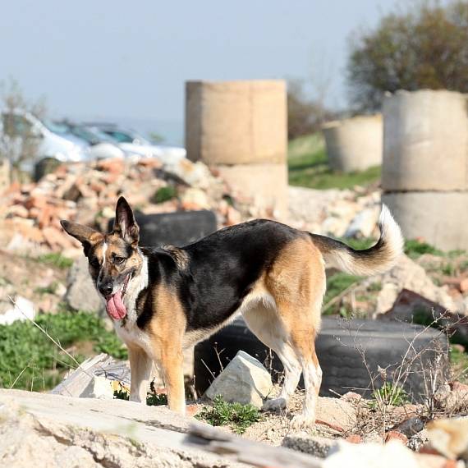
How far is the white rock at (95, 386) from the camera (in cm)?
1203.1
